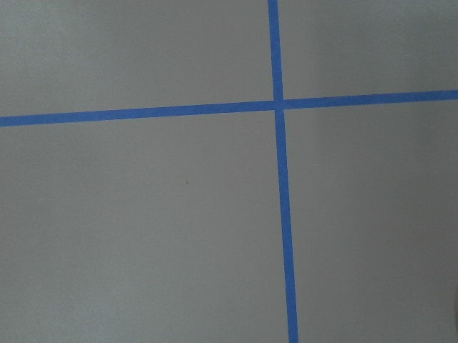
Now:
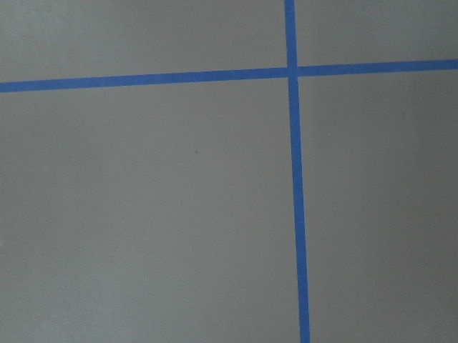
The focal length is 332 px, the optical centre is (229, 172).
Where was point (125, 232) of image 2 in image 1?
[118, 261]
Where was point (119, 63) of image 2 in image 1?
[112, 98]
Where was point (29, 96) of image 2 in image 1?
[25, 130]
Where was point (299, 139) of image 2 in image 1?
[286, 169]
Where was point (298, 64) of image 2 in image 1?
[284, 98]
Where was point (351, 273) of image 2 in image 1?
[338, 299]
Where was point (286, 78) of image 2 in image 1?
[273, 111]
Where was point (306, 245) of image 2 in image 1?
[295, 272]
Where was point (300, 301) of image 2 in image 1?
[290, 327]
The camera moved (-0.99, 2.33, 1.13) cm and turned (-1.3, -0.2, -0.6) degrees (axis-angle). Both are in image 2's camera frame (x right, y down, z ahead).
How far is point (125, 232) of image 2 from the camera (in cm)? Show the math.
In image 1: (118, 261)
Lens distortion: small
Without the rotation = (118, 261) rotated by (1.3, 0.2, 0.6) degrees = (119, 252)
Disparity in y = 252 − 232 = 20 px
Pixels from centre = 252 − 172 = 80 px
Depth = (focal length × move down − pixels from centre × move ahead) ÷ disparity = (332 × 2.33 − 80 × 1.13) ÷ 20 = (773.56 − 90.4) ÷ 20 = 683.16 ÷ 20 = 34.2 cm
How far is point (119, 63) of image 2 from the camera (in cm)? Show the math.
In image 1: (112, 98)
Lens distortion: small
Without the rotation = (112, 98) rotated by (1.3, 0.2, 0.6) degrees = (113, 89)
Disparity in y = 89 − 63 = 26 px
Pixels from centre = 89 − 172 = -83 px
Depth = (focal length × move down − pixels from centre × move ahead) ÷ disparity = (332 × 2.33 − (-83) × 1.13) ÷ 26 = (773.56 − (-93.79)) ÷ 26 = 867.35 ÷ 26 = 33.4 cm
